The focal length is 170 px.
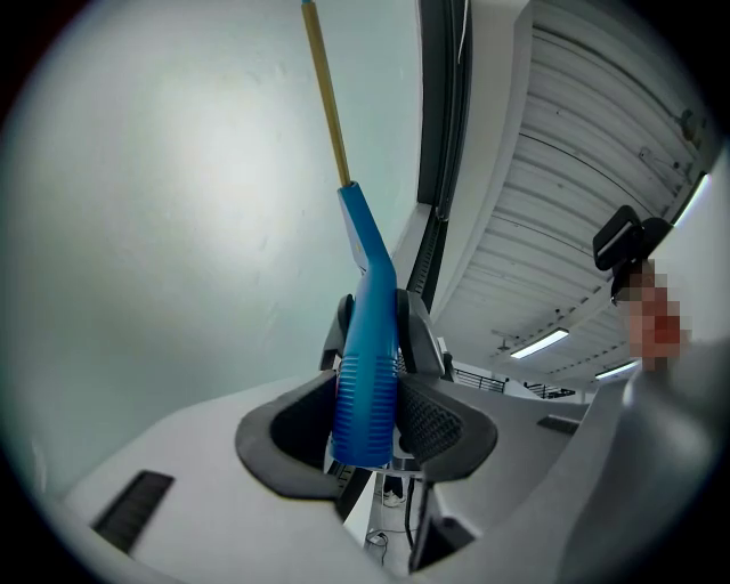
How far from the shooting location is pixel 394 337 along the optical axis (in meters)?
0.10

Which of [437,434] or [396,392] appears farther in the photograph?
[396,392]

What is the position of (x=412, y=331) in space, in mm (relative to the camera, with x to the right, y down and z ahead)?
(26, 24, 98)

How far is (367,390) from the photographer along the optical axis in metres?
0.08

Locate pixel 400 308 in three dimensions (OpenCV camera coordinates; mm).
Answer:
(21, 12, 109)

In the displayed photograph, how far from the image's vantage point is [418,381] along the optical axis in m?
0.08

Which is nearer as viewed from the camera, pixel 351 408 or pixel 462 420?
pixel 462 420

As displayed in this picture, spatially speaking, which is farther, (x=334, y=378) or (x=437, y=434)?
(x=334, y=378)

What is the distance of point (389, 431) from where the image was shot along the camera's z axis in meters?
0.07

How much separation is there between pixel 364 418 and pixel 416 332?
0.179ft

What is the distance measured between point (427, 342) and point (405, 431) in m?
0.05

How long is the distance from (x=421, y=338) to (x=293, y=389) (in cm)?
7.4

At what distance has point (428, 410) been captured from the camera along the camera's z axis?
0.202 feet

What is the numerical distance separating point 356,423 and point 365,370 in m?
0.03

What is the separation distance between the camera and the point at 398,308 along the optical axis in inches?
4.28

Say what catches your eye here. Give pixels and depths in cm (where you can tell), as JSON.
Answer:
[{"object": "blade", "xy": [324, 97]}, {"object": "ribbed handle", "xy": [367, 378], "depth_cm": 8.2}]

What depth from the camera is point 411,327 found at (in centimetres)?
9.8

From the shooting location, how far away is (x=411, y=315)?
0.360 ft
